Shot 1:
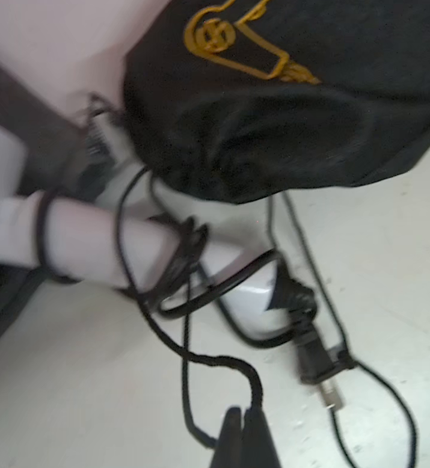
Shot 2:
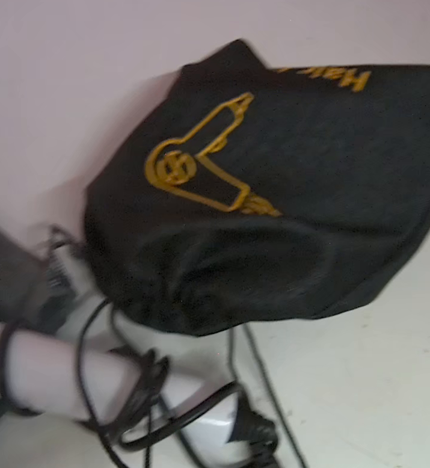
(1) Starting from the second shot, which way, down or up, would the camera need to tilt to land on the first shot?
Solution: down
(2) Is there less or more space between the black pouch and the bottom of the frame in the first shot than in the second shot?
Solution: more
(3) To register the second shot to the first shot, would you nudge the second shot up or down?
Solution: up
